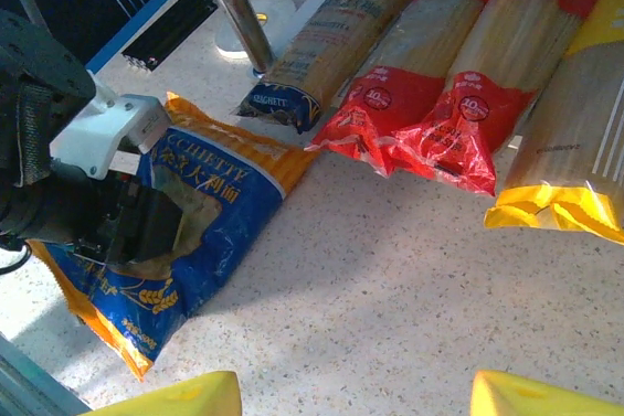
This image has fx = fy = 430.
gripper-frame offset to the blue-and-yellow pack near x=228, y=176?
left 11.2 cm; down 5.5 cm; forward 30.5 cm
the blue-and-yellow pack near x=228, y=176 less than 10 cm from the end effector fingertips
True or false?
false
